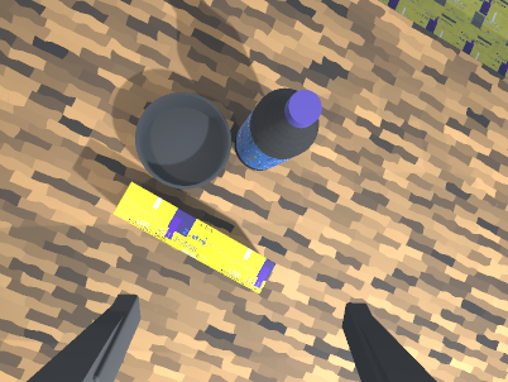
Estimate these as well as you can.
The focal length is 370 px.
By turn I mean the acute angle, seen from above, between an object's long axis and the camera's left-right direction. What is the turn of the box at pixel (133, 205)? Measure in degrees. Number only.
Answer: 30
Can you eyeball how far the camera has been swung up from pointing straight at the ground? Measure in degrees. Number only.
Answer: 12
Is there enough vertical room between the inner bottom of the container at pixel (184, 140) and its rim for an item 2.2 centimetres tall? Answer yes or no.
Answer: Yes
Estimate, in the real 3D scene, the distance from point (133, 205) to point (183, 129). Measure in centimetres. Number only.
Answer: 13.6
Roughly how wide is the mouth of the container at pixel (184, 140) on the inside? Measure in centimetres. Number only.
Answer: 10.7
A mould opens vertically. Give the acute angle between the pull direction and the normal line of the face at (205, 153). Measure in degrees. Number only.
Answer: 0
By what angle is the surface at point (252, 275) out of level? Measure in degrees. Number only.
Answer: 0
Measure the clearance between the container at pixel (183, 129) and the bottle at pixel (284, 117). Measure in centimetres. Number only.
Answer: 1.1
